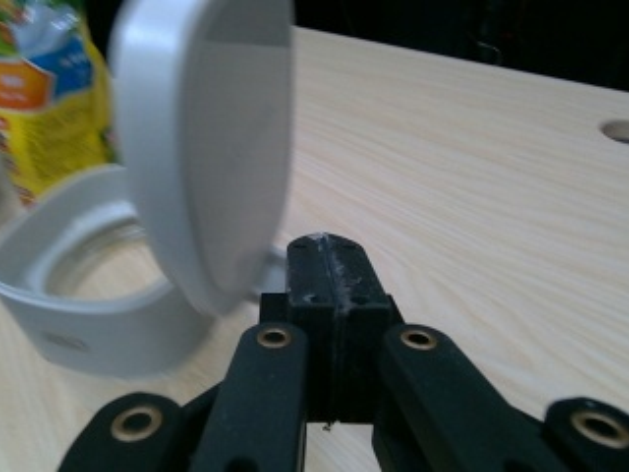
depth reading for the spot at pixel (205, 34): 7.6 cm.
the spot at pixel (274, 372) depth (from camera): 6.2 cm.
spatial distance the spot at pixel (608, 115) to the spot at pixel (197, 183): 45.0 cm.
the spot at pixel (323, 97) camera depth: 47.0 cm.
the spot at pixel (197, 183) depth (from camera): 8.3 cm.
distance from camera to the spot at pixel (551, 111): 42.4 cm.
